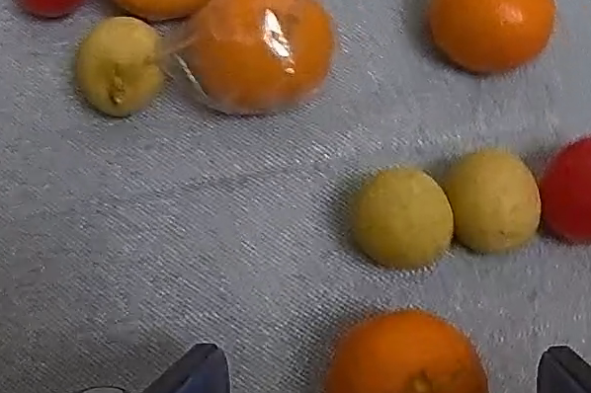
[request] Compared with panning left, does panning the camera right carry more or less chance of the small yellow fruit at 492,193 blocking the middle of the view?
[reply] more
[request] Suppose the picture is rotated 270 degrees counterclockwise. Is the orange at 404,384 then in the bottom or top half?
[reply] bottom
